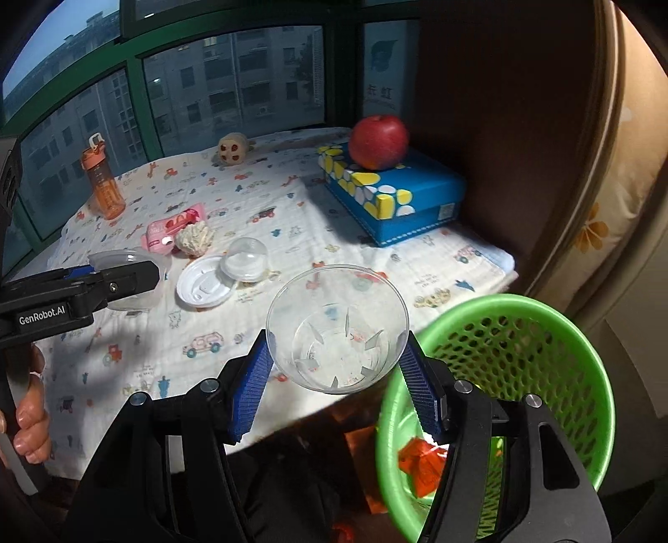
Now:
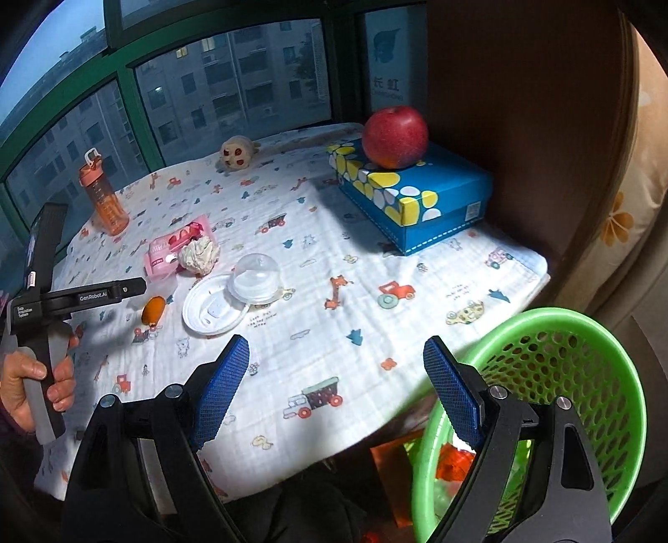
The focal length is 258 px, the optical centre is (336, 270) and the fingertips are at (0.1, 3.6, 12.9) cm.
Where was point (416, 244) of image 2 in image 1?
[391, 237]
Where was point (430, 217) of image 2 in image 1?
[404, 213]
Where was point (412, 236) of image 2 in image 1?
[387, 230]
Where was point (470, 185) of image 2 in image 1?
[444, 187]
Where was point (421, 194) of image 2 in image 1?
[397, 192]
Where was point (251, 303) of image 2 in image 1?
[241, 280]
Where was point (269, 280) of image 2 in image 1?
[258, 262]
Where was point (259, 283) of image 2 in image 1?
[249, 264]
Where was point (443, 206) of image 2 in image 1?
[417, 204]
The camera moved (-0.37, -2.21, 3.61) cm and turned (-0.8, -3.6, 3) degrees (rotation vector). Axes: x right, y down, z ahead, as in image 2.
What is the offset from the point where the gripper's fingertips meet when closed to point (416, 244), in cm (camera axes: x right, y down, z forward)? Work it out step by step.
Same point in image 1: (391, 237)
Lens distortion: too large to triangulate
Depth by eye ≈ 31.3 cm
Right of the camera ≈ 10.1 cm
Down from the camera ≈ -3.3 cm
From the fingertips = (right, down, depth) − fingertips = (10.1, -3.3, 31.3) − (0.1, 3.6, 12.9) = (10.0, -6.9, 18.4) cm
If I closed now, would that point be between the fingertips? no
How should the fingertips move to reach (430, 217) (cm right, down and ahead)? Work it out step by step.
Same point in image 1: (404, 213)
Lens distortion: too large to triangulate
Depth by eye ≈ 27.7 cm
Right of the camera ≈ 10.7 cm
Down from the camera ≈ -6.0 cm
From the fingertips = (right, down, depth) − fingertips = (10.7, -6.0, 27.7) − (0.1, 3.6, 12.9) = (10.6, -9.6, 14.8) cm
If I closed now, would that point be between the fingertips? no
